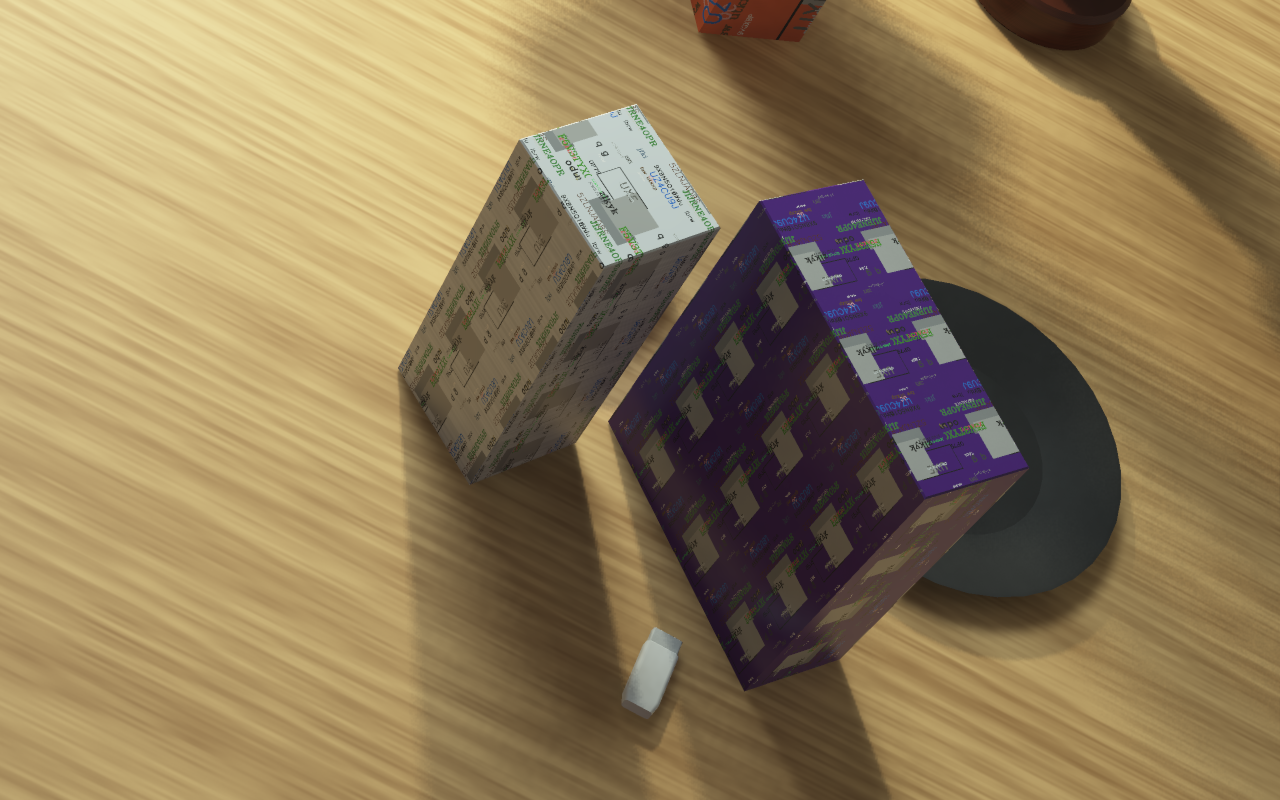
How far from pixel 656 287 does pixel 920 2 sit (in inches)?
19.98

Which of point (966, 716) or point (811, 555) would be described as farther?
point (966, 716)

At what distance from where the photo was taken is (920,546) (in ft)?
3.734

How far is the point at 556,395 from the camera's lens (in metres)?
1.193

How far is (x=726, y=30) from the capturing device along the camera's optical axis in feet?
4.849

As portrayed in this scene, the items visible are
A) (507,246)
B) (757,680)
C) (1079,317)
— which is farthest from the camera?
(1079,317)

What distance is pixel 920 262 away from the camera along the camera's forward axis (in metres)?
1.442

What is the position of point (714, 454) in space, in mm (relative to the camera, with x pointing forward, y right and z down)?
(1209, 38, 28)

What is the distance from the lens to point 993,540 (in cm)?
134.0

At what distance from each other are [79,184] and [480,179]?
0.229m

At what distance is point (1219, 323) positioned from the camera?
4.953 feet

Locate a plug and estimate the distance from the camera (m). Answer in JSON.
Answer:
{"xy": [651, 673], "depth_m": 1.208}

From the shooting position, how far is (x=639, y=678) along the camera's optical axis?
120.4cm

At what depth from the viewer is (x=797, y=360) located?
1.131m

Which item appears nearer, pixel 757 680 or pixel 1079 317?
pixel 757 680

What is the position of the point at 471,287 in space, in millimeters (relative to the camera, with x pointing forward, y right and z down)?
(1175, -84, -56)

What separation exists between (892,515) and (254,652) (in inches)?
12.37

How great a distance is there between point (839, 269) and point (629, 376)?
221mm
